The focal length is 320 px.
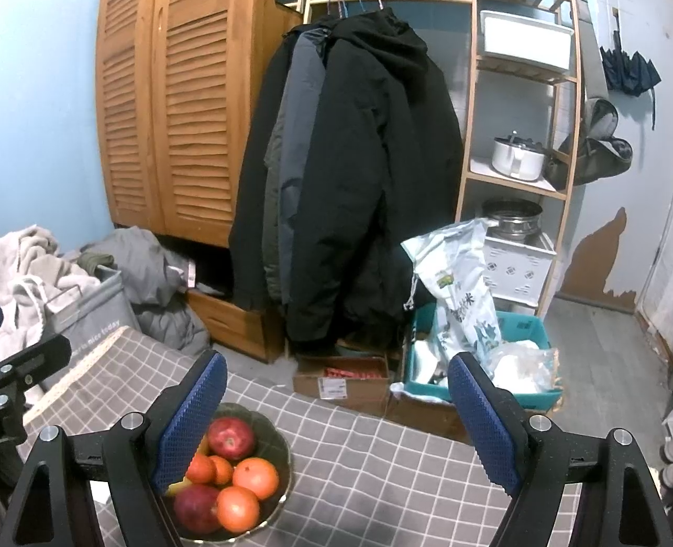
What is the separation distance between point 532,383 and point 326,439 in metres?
0.455

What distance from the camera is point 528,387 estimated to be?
574mm

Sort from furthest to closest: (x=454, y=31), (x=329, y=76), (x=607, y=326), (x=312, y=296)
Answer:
1. (x=607, y=326)
2. (x=454, y=31)
3. (x=312, y=296)
4. (x=329, y=76)

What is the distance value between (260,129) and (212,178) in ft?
0.751

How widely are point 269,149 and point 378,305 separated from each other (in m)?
0.435

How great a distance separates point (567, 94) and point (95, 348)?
1.494 metres

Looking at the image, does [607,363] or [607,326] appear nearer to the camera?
[607,363]

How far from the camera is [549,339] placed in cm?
122.1

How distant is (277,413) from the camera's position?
500 millimetres

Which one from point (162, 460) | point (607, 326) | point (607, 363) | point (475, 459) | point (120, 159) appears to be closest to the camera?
point (162, 460)

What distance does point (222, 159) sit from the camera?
0.774 meters

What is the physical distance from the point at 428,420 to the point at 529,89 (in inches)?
40.07

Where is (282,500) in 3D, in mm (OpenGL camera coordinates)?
(-69, -289, -334)

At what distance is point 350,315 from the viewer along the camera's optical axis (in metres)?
0.829

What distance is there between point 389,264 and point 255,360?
25.84 inches

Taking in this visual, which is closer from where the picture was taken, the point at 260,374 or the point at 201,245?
the point at 260,374

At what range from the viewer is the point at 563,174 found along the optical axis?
689 mm

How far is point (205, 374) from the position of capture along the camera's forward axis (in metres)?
0.094

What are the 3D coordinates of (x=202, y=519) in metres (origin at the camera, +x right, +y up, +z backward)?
(-0.168, -0.309, -0.292)

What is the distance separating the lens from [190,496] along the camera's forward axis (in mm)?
309

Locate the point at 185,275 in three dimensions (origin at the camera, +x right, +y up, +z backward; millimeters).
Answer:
(-531, -9, -1054)

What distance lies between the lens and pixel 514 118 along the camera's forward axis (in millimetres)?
849
